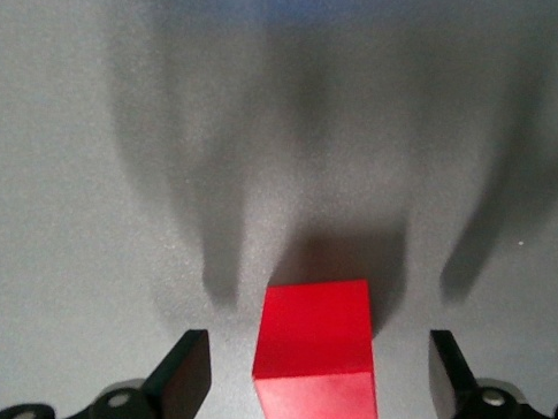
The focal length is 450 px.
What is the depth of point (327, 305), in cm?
14.6
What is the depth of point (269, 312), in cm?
14.6
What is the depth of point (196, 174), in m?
0.131
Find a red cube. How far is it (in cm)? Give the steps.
Location: (314, 363)
Endpoints: (253, 364), (371, 356)
Apparent span = sqrt((371 - 253)**2 + (364 - 356)**2) = 118 px
True span ~ 3.4 cm
Distance from the camera = focal length * true span / apparent span = 450 * 3.4 / 118 = 13.0 cm
